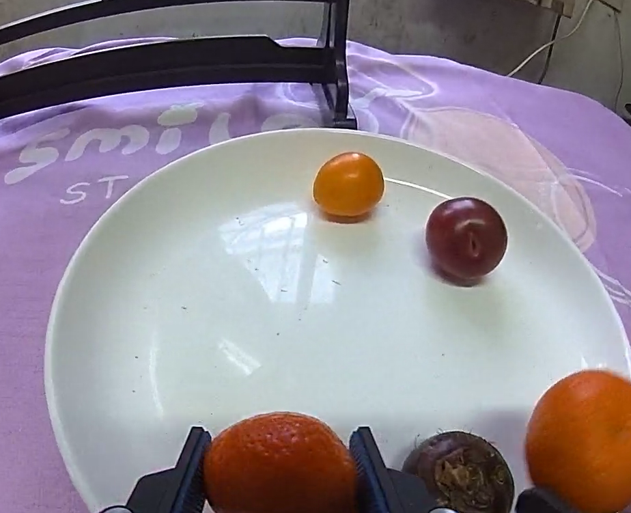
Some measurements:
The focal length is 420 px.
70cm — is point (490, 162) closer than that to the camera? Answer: Yes.
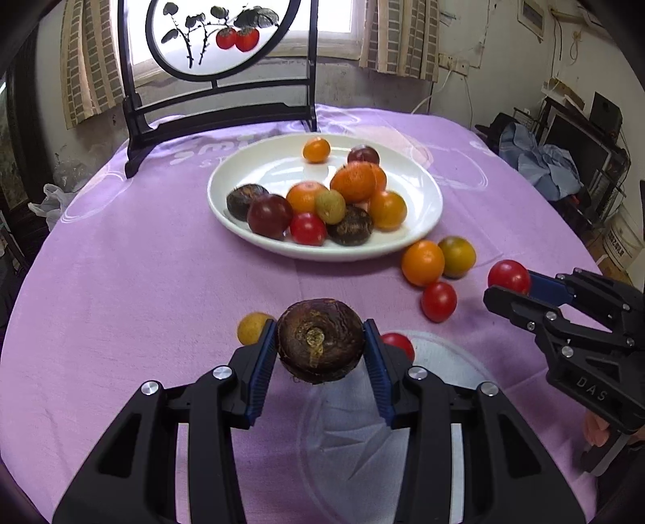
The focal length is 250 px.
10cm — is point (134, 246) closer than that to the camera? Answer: No.
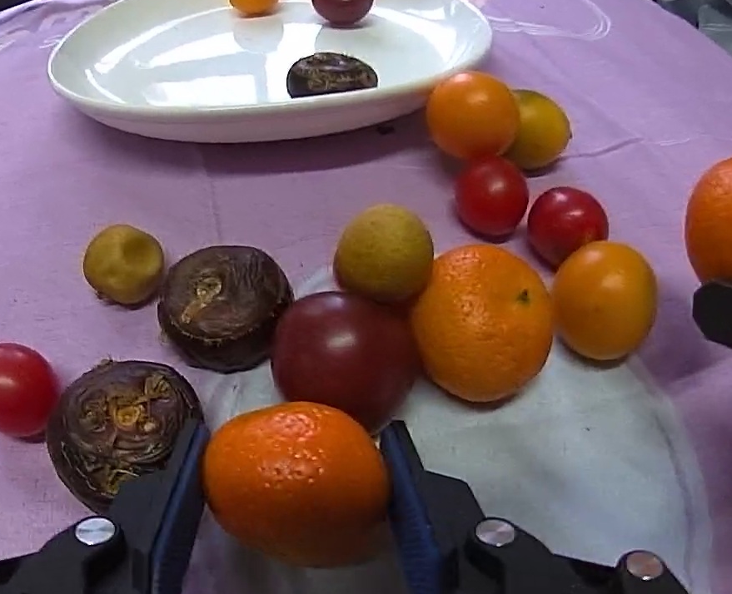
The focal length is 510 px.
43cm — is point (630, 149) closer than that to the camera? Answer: Yes.
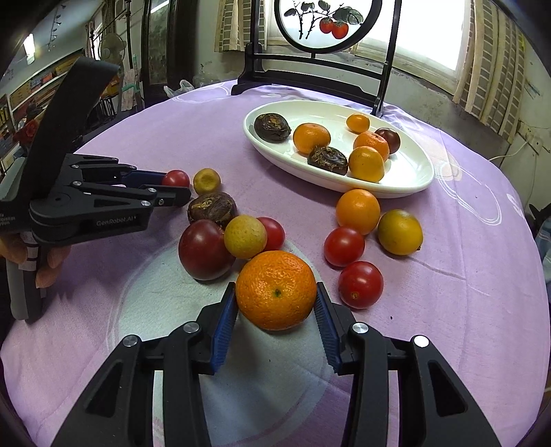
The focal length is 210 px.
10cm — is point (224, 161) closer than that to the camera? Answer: No.
